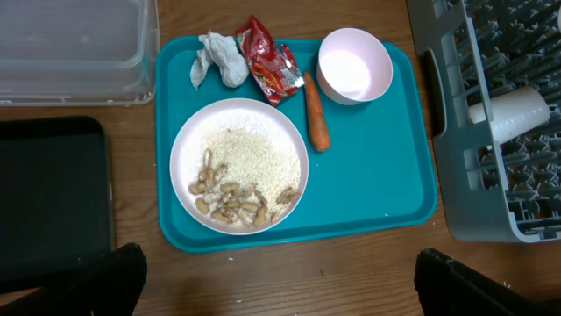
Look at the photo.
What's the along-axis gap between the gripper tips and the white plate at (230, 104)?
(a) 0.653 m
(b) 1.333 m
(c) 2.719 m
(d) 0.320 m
(d) 0.320 m
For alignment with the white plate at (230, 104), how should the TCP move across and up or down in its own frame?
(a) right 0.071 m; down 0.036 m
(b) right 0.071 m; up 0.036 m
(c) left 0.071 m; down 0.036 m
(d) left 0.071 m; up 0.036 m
(c) left 0.071 m; down 0.036 m
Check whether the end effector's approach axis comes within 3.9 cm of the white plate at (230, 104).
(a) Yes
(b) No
(b) No
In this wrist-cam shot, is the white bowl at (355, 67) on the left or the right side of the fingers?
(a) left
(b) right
(b) right
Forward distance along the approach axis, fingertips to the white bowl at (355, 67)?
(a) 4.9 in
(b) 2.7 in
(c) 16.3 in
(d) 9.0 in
(c) 16.3 in
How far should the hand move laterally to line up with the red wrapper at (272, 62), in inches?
left 0.6 in
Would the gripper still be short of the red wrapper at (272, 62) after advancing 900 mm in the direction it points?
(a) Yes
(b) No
(b) No
